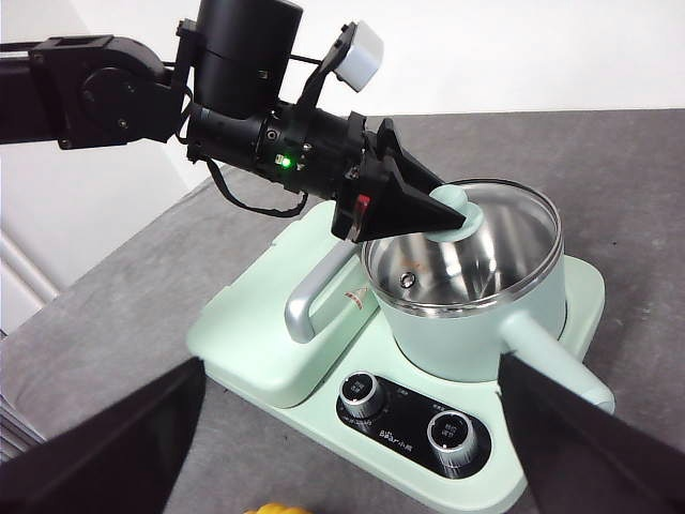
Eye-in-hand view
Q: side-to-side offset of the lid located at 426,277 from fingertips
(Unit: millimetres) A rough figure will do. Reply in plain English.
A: 59 mm right, roughly.
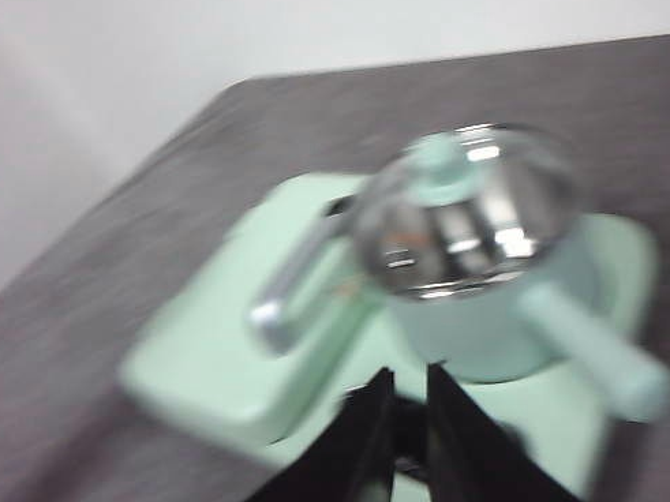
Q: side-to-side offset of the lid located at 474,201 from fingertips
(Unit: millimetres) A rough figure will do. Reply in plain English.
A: 39 mm right, roughly.
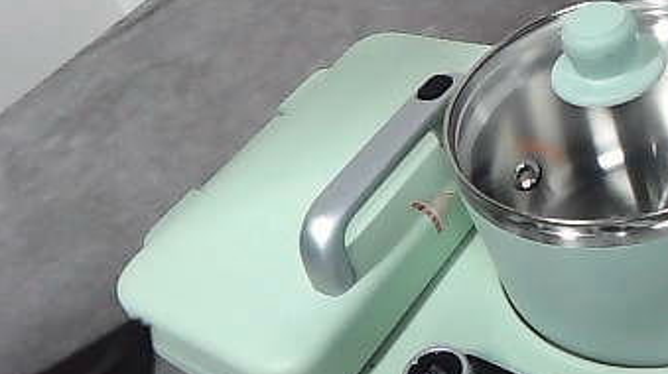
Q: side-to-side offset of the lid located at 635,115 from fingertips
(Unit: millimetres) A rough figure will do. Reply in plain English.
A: 88 mm right, roughly.
